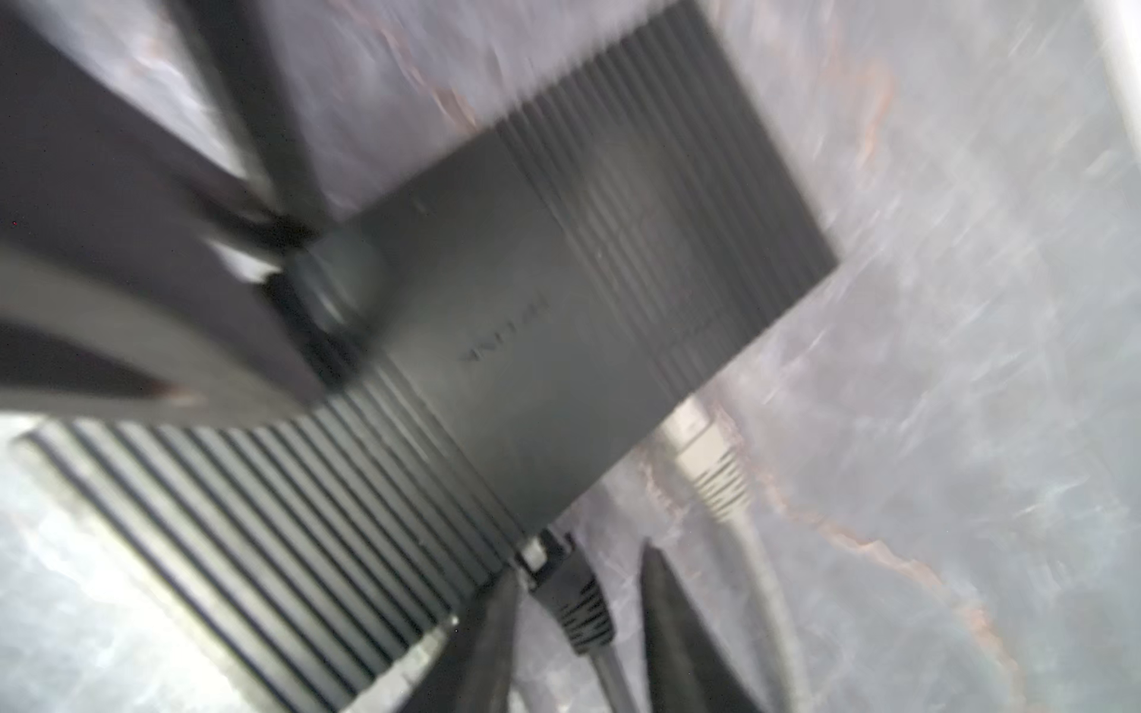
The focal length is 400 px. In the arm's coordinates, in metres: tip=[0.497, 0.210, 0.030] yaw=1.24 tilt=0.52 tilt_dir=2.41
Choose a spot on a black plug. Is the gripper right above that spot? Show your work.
Black plug: pixel (571, 596)
Spot straight below the gripper: (572, 572)
Error right in the image ≈ -0.002 m
Error up in the image ≈ -0.002 m
Image right, in the arm's axes = (cos(yaw), sin(yaw)) = (cos(1.24), sin(1.24)) = (0.325, 0.946)
Image up, in the arm's axes = (-sin(yaw), cos(yaw)) = (-0.946, 0.325)
Move = error right · image right + error up · image up = -0.002 · (0.325, 0.946) + (-0.002) · (-0.946, 0.325) = (0.001, -0.003) m
New position = tip + move = (0.497, 0.210) + (0.001, -0.003) = (0.498, 0.207) m
Length of the move = √(0.001² + (-0.003)²) = 0.003 m
Lined up (within 0.02 m)? 0.003 < 0.02, so yes
